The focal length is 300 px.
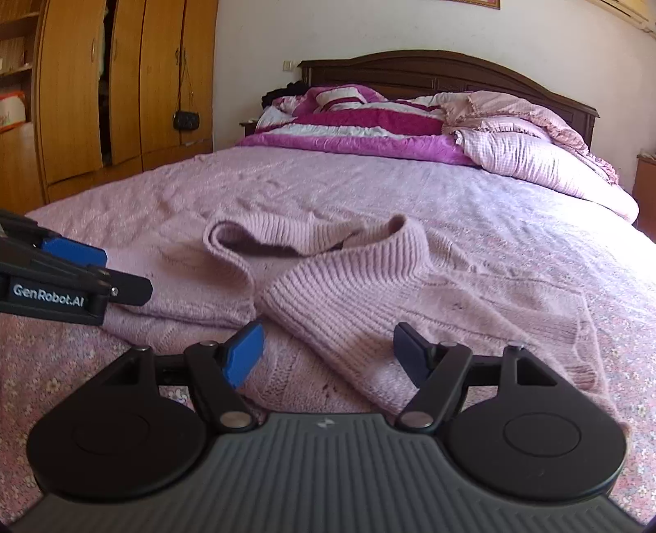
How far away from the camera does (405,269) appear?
0.688 feet

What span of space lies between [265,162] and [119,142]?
1.51 meters

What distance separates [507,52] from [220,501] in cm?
232.3

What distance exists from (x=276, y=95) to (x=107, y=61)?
1276 millimetres

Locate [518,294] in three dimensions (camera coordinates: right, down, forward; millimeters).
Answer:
(175, 35, 241)

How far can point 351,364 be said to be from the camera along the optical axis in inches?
5.91

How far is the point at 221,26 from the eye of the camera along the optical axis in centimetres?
207.6

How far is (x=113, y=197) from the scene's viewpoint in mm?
532

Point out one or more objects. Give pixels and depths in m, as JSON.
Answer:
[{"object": "dark headboard", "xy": [431, 70], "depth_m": 1.669}, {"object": "wooden wardrobe", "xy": [123, 90], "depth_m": 1.510}]

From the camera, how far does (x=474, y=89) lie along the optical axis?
161.7 centimetres

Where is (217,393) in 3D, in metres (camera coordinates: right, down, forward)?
(-0.026, 0.033, 0.065)

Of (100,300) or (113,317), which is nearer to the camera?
(100,300)

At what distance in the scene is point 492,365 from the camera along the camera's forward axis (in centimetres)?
8.1

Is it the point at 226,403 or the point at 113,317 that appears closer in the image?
the point at 226,403

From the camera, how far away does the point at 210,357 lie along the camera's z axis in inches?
3.33

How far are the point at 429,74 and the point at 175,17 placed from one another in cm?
202.4

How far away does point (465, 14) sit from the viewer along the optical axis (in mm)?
1423

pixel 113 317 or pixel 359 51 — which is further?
pixel 359 51
